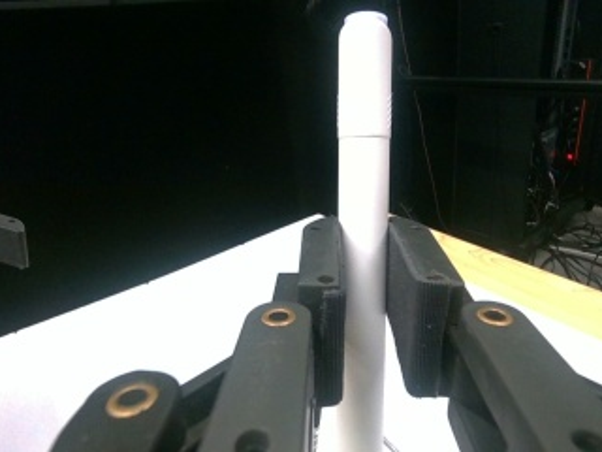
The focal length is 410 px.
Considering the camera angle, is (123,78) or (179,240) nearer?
(123,78)

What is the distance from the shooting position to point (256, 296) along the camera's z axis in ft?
1.397

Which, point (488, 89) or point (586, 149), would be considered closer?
point (488, 89)

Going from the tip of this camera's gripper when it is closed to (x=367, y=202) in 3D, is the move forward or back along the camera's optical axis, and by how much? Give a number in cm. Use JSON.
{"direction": "back", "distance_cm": 2.7}

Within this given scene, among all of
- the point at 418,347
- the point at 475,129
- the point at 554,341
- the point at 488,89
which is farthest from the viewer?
the point at 475,129

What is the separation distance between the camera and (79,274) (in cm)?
90.9

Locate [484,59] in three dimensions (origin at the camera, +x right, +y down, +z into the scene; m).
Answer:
(0.607, -0.551, 1.318)

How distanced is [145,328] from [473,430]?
1.254 ft

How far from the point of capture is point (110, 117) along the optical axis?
2.922 feet

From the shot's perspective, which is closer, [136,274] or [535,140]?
[136,274]

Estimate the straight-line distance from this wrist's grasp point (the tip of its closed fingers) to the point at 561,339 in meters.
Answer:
0.293

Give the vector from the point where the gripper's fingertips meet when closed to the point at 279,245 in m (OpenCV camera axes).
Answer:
(-0.041, 0.019, 0.414)

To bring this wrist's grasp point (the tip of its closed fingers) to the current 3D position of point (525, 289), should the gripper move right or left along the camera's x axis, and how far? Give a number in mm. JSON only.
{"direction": "right", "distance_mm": 218}

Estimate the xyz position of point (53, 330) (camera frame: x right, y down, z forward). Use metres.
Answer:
(-0.244, 0.103, 0.413)

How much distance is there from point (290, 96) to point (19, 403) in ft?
3.361

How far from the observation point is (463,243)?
0.513 metres

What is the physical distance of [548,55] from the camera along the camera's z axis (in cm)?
163.0

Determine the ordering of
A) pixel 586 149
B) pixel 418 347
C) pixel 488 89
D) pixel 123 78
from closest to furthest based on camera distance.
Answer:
pixel 418 347 → pixel 123 78 → pixel 488 89 → pixel 586 149

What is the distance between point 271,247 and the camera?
0.521 metres

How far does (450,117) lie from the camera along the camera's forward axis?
1.441 metres

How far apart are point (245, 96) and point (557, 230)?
1493 millimetres

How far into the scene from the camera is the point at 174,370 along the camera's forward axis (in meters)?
0.343

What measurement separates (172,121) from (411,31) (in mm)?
844

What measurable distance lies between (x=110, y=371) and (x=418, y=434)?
25.3cm

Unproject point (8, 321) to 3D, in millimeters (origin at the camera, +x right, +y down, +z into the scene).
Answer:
(-580, 189, 834)

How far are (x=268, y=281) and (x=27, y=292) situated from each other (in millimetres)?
661

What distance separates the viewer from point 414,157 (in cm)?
147.3
